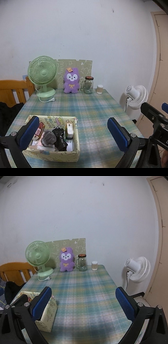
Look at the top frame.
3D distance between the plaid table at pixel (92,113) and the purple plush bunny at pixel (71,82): 315 millimeters
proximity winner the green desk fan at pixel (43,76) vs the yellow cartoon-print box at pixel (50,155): the yellow cartoon-print box
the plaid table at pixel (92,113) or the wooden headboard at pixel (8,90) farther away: the wooden headboard
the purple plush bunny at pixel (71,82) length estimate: 216 millimeters
